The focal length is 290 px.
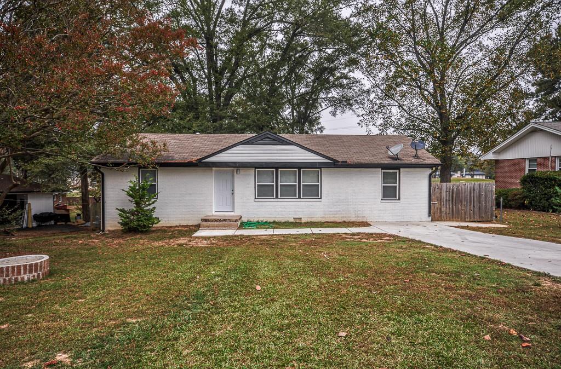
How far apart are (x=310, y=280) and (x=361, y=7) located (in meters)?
22.4

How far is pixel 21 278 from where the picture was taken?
5223 millimetres

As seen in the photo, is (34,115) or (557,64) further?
(557,64)

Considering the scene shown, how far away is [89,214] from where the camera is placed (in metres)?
18.4

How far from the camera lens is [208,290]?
4707mm

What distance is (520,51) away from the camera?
18.3 m

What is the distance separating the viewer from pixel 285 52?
25609 mm

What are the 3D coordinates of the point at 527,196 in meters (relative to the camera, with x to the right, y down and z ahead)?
(13.57, 0.65, 15.69)

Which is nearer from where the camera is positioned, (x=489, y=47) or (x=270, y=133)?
(x=270, y=133)

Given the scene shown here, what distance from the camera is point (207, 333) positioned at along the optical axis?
11.1 ft

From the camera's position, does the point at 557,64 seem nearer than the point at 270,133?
No

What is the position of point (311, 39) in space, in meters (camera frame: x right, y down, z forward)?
(2.77, -12.98, 25.61)

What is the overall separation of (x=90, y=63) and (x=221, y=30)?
20.3 m

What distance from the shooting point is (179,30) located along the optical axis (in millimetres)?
9891

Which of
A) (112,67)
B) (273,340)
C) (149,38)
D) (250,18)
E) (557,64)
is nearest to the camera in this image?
(273,340)

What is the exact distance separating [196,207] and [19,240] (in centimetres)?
633

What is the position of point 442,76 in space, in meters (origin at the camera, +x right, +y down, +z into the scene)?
(10.23, -6.83, 18.06)

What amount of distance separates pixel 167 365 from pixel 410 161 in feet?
40.6

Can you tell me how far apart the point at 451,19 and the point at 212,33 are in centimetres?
1809

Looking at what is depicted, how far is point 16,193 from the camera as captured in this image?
17969 millimetres

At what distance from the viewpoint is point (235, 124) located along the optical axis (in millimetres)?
22500

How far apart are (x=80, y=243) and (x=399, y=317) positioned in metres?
9.92

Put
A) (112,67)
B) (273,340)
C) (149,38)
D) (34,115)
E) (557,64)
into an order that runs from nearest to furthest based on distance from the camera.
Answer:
1. (273,340)
2. (34,115)
3. (112,67)
4. (149,38)
5. (557,64)
